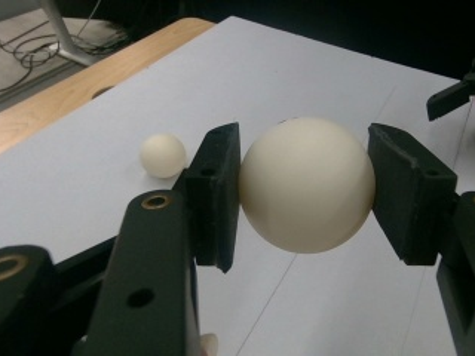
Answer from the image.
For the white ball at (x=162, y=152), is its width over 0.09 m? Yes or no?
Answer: No.
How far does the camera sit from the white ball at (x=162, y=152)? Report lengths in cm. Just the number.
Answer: 27.6
